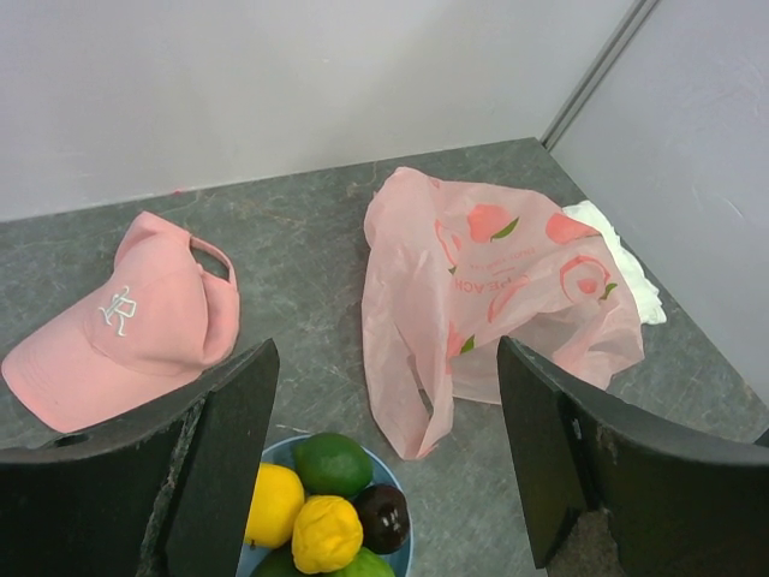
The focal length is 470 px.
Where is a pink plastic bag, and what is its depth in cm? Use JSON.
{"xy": [481, 289], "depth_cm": 63.0}
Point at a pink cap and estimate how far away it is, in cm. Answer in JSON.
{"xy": [132, 319], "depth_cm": 47.3}
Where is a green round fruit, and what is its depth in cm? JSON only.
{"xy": [333, 462], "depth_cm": 47.0}
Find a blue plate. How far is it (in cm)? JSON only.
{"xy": [403, 559], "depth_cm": 48.0}
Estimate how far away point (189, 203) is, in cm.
67.3
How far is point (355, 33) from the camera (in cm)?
60.9
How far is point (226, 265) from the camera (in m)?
0.628
